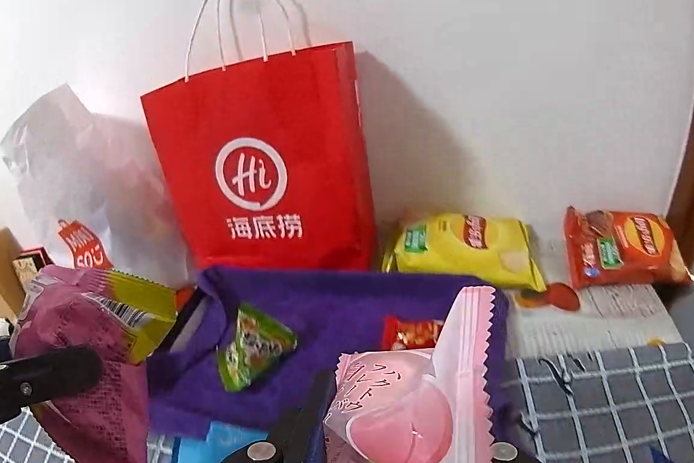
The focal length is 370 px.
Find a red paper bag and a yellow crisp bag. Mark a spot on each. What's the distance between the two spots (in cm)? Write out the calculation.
Red paper bag: at (259, 145), depth ~ 33.8 cm
Yellow crisp bag: at (490, 248), depth ~ 42.4 cm
Gap in the image plane ~ 26.8 cm
Depth gap = 42.4 - 33.8 = 8.6 cm
Distance = sqrt(gap in the image plane**2 + depth gap**2) = sqrt(26.8**2 + 8.6**2) = 28.1 cm
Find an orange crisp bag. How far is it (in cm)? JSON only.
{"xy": [613, 248], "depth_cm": 40.6}
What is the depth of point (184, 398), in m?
0.33
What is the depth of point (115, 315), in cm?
13.2
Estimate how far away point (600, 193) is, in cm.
44.7
